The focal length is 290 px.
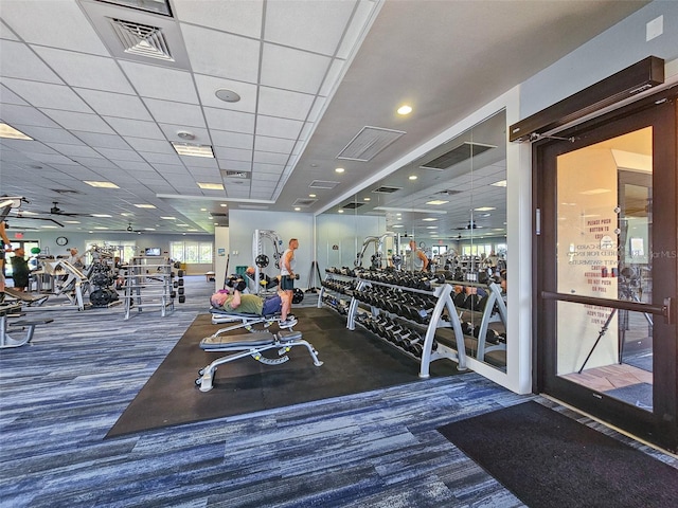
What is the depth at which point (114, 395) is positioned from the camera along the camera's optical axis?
8.73 ft

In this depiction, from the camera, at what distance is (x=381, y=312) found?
14.9 feet

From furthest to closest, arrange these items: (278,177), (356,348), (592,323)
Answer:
1. (278,177)
2. (356,348)
3. (592,323)

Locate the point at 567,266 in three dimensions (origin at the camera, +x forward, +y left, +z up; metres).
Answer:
(2.52, -1.99, -0.11)

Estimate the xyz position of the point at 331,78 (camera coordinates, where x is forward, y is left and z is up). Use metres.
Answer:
(2.64, 0.07, 1.60)

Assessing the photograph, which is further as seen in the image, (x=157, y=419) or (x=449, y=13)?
(x=157, y=419)

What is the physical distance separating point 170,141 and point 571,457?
5347 millimetres

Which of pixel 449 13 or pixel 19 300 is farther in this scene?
pixel 19 300

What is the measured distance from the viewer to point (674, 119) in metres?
1.80

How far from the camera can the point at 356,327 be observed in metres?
5.17

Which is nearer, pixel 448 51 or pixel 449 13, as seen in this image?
pixel 449 13

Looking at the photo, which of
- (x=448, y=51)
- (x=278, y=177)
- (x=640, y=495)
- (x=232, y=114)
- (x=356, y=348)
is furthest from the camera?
(x=278, y=177)

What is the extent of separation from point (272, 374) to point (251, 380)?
0.24m

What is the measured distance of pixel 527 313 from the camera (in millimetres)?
2656

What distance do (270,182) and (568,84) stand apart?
17.2 feet

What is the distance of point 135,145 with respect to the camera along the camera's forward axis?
4.27 meters

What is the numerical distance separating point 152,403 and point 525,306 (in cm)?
343

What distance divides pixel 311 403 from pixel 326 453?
0.66 metres

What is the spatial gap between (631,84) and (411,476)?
2687 millimetres

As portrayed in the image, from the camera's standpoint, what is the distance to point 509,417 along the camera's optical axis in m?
2.27

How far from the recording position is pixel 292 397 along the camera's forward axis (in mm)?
2607

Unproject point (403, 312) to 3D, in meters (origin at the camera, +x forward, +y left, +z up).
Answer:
(3.60, -0.80, -0.73)

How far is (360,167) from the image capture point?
5.03m
